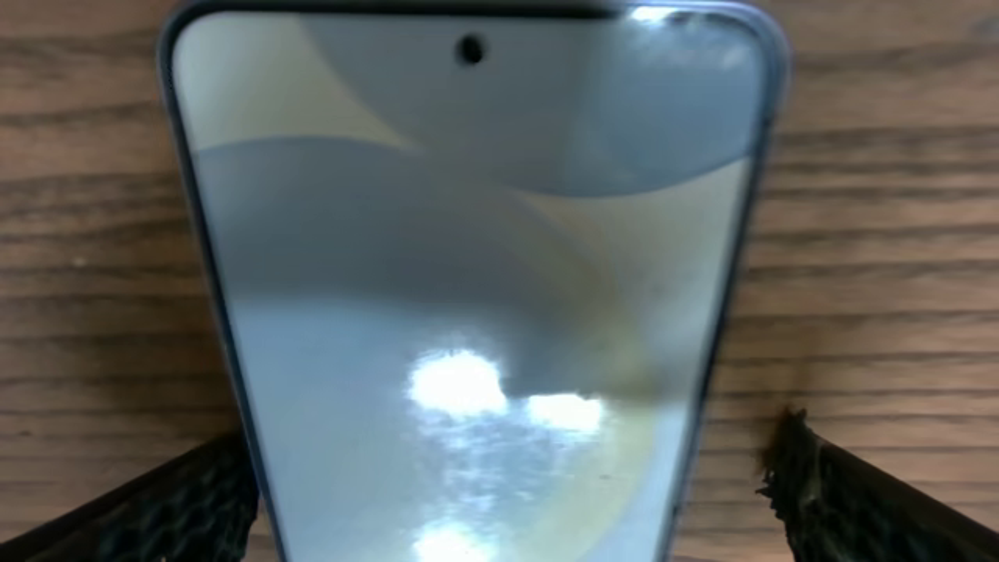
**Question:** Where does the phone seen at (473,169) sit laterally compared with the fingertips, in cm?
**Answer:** 0.3 centimetres to the left

